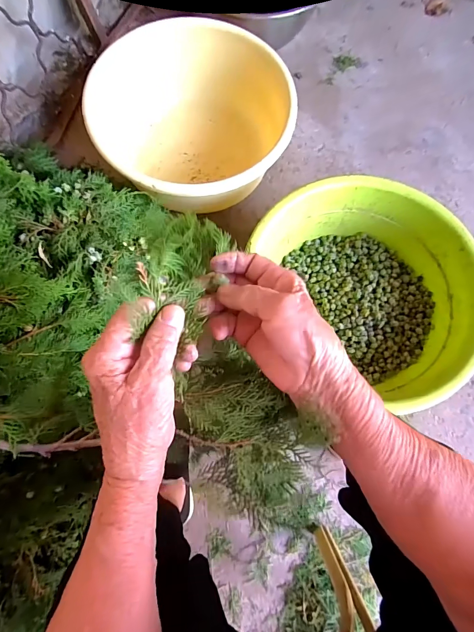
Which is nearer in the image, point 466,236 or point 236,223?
point 466,236

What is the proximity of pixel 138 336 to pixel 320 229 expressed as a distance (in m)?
0.625

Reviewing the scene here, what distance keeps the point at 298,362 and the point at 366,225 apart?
61.8 cm

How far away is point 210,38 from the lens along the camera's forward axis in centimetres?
77.0

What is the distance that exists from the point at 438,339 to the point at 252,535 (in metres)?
0.527

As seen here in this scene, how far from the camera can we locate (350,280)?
2.374ft

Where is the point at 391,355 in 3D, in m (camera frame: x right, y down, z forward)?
(0.315, 0.081, 0.680)

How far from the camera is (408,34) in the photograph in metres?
0.988

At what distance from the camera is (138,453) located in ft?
0.695

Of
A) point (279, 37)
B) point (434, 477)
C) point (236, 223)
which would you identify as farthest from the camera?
point (279, 37)

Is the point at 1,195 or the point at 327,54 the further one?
the point at 327,54

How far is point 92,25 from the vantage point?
0.832 m

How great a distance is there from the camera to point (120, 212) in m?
0.626

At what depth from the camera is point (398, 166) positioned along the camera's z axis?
86.3cm

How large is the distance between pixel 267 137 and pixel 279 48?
31.6 centimetres

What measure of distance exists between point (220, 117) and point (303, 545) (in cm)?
99.2

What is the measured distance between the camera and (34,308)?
1.665 ft

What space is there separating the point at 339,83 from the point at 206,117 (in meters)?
0.388

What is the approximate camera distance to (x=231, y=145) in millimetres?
871

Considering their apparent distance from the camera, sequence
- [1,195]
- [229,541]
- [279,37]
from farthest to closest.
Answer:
[279,37] > [229,541] > [1,195]

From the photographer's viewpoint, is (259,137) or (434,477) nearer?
(434,477)

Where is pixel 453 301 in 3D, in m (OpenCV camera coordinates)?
(0.425, -0.028, 0.655)

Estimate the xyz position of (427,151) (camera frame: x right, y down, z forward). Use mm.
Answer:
(504, -436, 884)
